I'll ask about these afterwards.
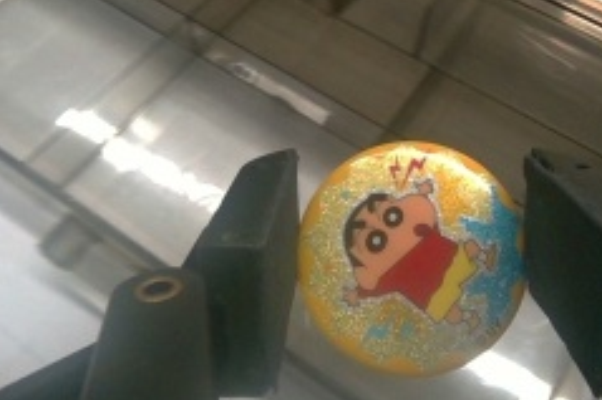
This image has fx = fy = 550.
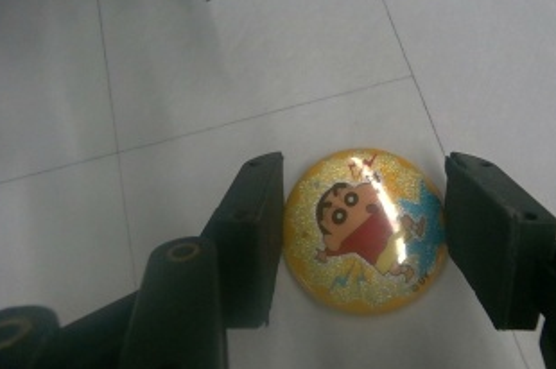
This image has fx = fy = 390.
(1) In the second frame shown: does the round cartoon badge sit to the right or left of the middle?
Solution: right
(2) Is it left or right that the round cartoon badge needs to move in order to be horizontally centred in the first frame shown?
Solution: left
